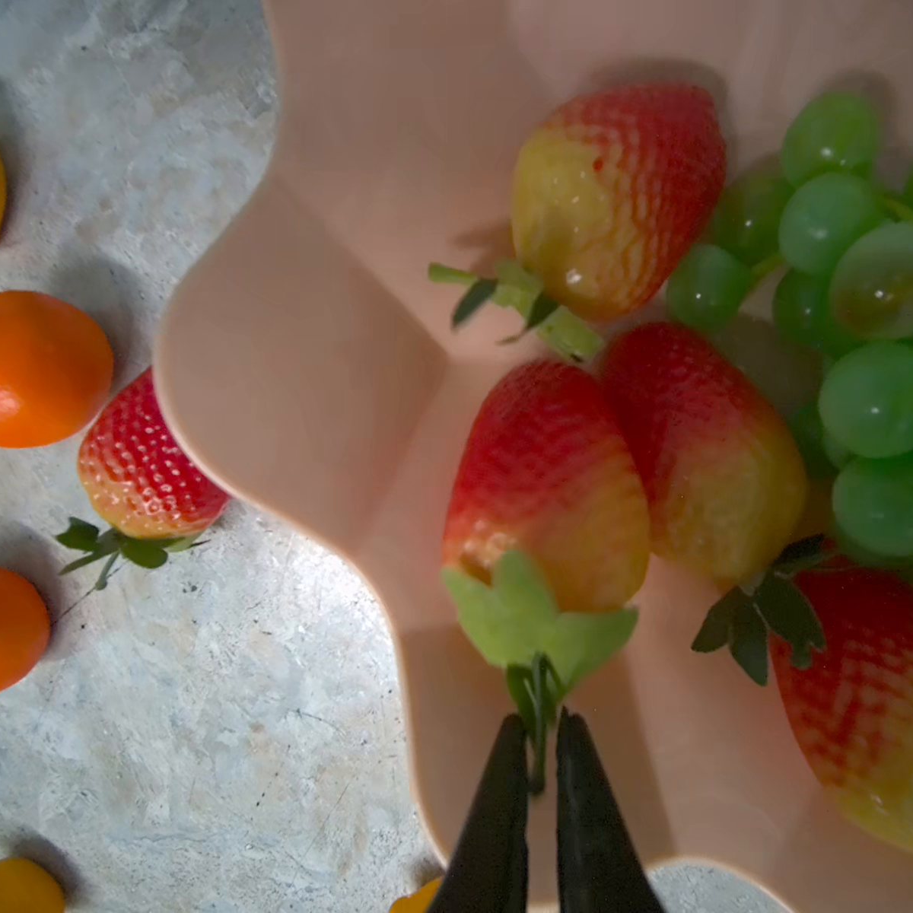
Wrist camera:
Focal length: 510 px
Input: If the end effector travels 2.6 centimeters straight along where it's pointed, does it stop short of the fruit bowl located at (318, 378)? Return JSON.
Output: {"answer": true}
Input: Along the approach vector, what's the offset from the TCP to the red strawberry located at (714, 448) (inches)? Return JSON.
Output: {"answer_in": 1.4}
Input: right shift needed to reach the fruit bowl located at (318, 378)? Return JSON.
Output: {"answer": false}
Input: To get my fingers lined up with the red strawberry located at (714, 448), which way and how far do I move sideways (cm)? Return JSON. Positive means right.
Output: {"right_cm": 3.7}
